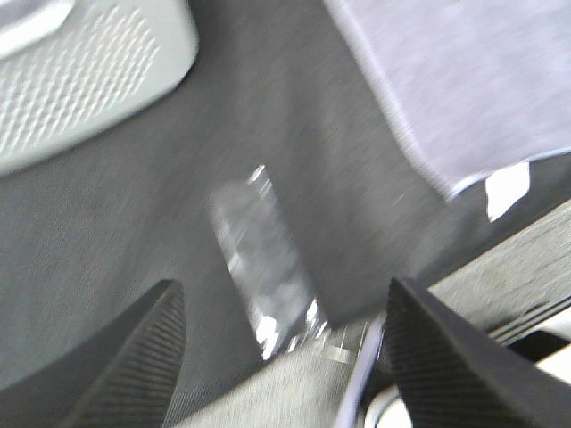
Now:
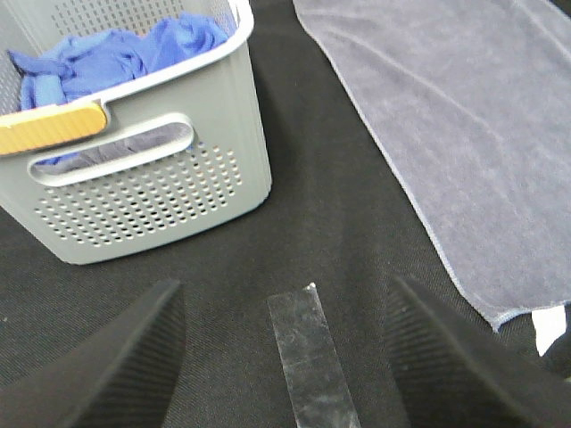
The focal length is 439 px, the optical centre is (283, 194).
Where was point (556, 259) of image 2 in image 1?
[520, 109]
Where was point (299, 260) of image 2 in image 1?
[242, 140]
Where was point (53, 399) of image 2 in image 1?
on the gripper
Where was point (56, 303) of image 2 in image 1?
out of view
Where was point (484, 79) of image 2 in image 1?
out of view
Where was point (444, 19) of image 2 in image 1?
out of view
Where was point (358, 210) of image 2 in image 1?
[305, 71]
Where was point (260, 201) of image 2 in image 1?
[185, 70]
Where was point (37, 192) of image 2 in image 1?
out of view
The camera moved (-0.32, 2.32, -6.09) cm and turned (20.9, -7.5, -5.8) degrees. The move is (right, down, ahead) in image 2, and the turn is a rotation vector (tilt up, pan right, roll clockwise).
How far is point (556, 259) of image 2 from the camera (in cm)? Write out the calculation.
In image 1: (520, 109)
Lens distortion: small
With the camera's turn undone = (520, 109) rotated by (-20.9, 7.5, 5.8) degrees = (602, 301)
Parallax in x = 602 - 556 = 46 px
Pixels from centre = 602 - 283 = 319 px
Depth = (focal length * move right - pixels from centre * move ahead) / parallax = (439 * (-0.32) - 319 * (-6.09)) / 46 = (-140.48 - (-1942.71)) / 46 = 1802.23 / 46 = 39.2 cm
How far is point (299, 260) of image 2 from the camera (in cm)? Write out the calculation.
In image 1: (242, 140)
Lens distortion: small
With the camera's turn undone = (242, 140) rotated by (-20.9, 7.5, 5.8) degrees = (297, 301)
Parallax in y = 301 - 260 = 41 px
Pixels from centre = 301 - 194 = 107 px
Depth = (focal length * move down - pixels from centre * move ahead) / parallax = (439 * 2.32 - 107 * (-6.09)) / 41 = (1018.48 - (-651.63)) / 41 = 1670.11 / 41 = 40.7 cm
